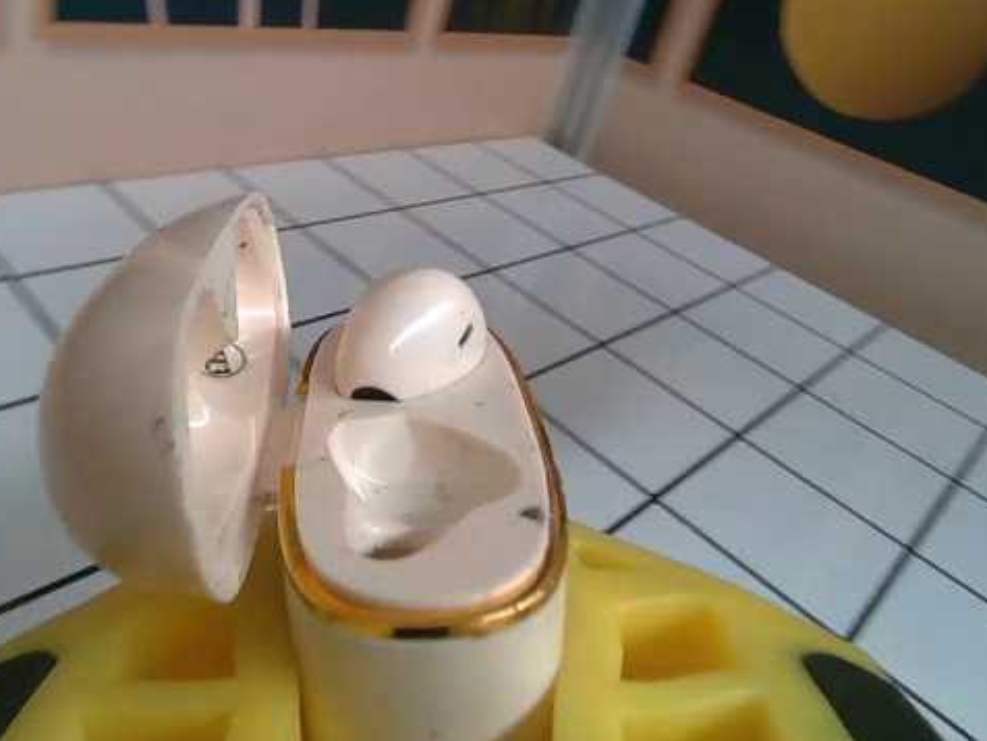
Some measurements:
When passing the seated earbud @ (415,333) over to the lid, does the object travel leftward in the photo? yes
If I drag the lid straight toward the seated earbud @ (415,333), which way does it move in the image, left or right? right
